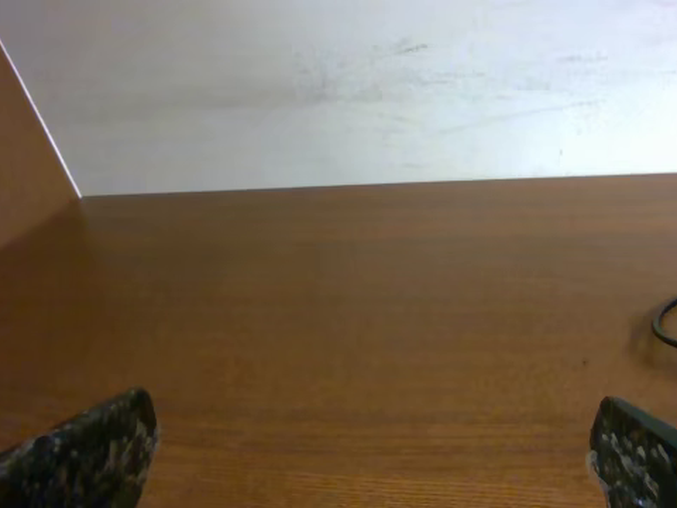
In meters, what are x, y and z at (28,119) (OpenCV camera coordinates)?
(-0.428, -0.187, 0.678)

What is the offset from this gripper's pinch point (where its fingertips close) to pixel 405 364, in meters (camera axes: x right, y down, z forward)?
(0.042, 0.049, 0.246)

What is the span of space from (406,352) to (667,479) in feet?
0.946

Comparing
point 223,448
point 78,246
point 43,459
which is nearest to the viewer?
point 43,459

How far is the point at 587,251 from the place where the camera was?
0.429m

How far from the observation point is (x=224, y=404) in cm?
33.6

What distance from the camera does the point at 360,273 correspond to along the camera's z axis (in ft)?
1.500

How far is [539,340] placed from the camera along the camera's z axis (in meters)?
0.338

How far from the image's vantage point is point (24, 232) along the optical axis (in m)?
0.666

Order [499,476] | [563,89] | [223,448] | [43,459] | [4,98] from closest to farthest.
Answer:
[43,459] → [499,476] → [223,448] → [563,89] → [4,98]

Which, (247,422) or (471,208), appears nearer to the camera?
(247,422)

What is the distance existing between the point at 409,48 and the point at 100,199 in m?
0.515

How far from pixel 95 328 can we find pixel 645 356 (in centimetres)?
46.5

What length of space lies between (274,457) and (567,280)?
0.942 ft

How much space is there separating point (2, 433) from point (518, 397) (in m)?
0.364

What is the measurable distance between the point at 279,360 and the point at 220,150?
1.295 ft

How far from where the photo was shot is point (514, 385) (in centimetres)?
30.6

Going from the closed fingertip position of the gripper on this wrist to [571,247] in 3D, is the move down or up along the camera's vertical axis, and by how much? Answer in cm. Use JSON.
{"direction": "up", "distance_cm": 4.0}

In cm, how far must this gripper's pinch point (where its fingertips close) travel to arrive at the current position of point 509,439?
21.7

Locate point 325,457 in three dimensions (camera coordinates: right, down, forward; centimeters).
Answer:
(-0.8, 12.6, 28.4)

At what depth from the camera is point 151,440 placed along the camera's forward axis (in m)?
0.098

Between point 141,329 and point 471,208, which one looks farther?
point 471,208

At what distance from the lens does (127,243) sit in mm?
591

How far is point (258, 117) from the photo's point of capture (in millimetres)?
627

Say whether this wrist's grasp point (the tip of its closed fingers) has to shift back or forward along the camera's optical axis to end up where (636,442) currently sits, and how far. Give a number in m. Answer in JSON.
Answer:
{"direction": "back", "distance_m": 0.020}

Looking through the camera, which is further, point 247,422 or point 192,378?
point 192,378

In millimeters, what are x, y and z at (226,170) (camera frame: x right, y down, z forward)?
(-159, -121, 680)
